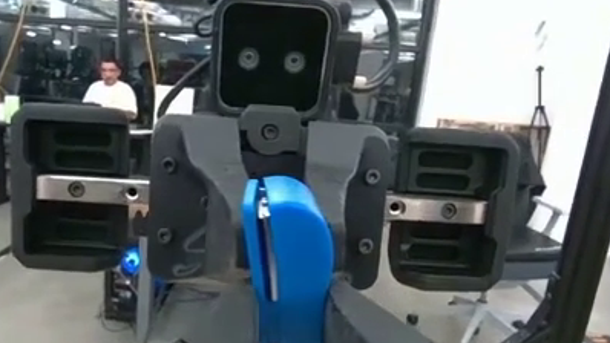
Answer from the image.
sensor-to-surface at [111, 8] distance - 4.80 m
the surface at [451, 9] camera range - 4.89 m
which farther the surface at [132, 84] or the surface at [275, 328] - The surface at [132, 84]
closest between the surface at [137, 316] and the surface at [36, 63] - The surface at [137, 316]
range to the surface at [158, 23] - 4.88 m
the surface at [111, 8] ↔ the surface at [451, 9] distance - 3.23 m
the surface at [36, 63] distance from the surface at [158, 23] - 1.28 m
